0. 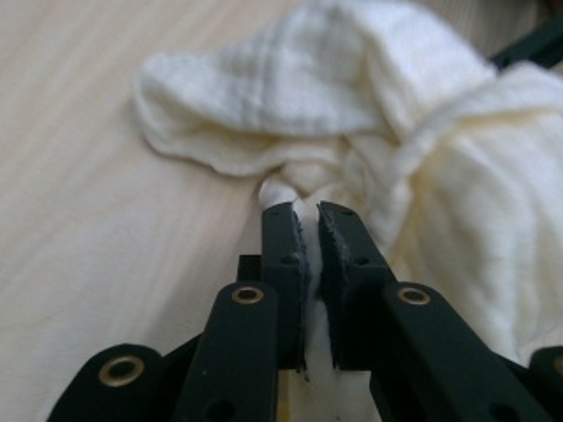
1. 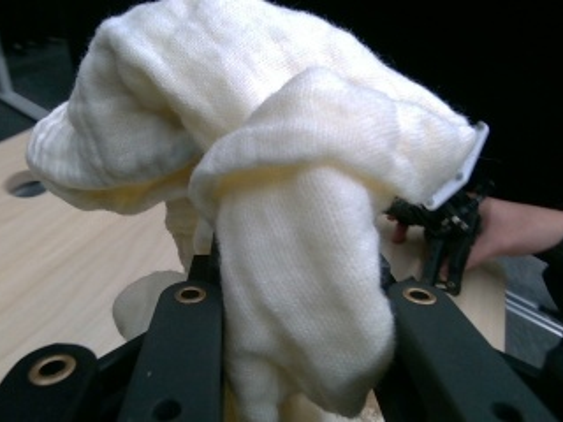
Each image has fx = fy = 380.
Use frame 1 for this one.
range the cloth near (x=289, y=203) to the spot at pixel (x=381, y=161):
1.8 cm
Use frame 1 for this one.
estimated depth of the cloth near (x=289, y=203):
7.0 cm
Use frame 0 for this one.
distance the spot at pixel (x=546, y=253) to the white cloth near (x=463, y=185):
2.2 cm
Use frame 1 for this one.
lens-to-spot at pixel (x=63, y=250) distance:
35.1 cm
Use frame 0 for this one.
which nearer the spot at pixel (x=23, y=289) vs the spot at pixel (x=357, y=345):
The spot at pixel (x=357, y=345)
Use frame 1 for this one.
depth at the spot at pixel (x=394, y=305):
7.5 cm
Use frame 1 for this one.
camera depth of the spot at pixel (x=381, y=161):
7.1 cm
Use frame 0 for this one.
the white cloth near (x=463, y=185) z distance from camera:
8.5 cm
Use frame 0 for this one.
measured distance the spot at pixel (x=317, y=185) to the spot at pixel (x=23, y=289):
10.2 cm
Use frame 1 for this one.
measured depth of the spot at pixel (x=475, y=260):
40.7 cm
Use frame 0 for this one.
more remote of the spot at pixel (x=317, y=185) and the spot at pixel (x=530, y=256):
The spot at pixel (x=317, y=185)
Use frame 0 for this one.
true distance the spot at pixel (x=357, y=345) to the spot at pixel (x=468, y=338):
2.6 cm
